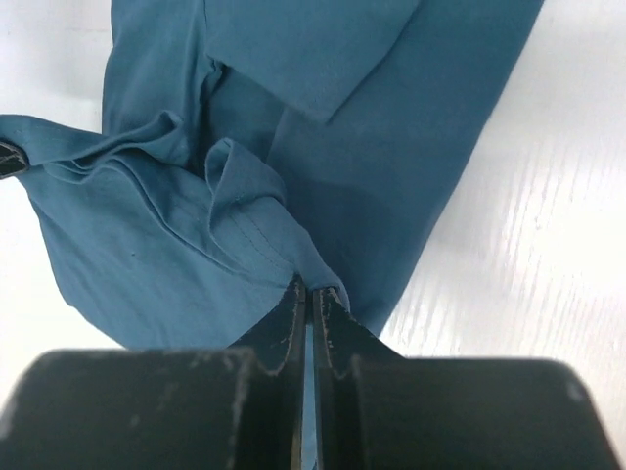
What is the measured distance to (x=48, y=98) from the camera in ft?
1.009

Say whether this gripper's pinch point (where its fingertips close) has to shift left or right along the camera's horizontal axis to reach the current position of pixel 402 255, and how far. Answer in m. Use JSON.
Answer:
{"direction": "right", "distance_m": 0.052}

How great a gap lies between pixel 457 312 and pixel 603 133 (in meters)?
0.109

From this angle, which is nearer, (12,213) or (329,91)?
(329,91)

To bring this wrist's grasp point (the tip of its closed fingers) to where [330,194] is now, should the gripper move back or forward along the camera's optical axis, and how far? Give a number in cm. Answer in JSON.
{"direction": "forward", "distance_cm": 8.6}

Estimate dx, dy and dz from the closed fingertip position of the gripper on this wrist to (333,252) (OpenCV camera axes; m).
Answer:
(0.012, -0.008, 0.086)

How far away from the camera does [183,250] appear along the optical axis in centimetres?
23.0

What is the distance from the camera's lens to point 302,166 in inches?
9.36

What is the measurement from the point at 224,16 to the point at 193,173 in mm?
95

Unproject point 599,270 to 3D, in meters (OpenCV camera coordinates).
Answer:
(0.136, 0.016, 0.180)

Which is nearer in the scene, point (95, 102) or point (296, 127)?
point (296, 127)

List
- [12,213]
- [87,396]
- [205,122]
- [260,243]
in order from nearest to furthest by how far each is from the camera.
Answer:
[87,396], [260,243], [205,122], [12,213]

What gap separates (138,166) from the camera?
0.713 ft

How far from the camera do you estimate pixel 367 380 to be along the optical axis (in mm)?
31

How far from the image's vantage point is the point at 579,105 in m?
0.174

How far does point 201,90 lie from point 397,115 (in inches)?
5.08

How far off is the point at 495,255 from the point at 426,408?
0.185 m

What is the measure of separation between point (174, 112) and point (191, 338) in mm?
149

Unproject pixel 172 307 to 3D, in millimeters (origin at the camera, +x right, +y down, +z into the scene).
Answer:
(-94, 46, 247)

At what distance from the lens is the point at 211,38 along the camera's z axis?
22.5 cm

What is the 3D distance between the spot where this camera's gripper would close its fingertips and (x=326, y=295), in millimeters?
30

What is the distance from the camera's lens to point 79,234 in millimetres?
244

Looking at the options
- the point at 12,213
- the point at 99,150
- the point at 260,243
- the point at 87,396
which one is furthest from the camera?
the point at 12,213

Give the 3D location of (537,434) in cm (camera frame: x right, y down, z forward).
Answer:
(1.7, 1.5, 2.9)

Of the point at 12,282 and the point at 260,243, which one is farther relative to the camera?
the point at 12,282

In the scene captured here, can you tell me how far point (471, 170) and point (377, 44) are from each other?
8.6 cm

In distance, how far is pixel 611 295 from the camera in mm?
179
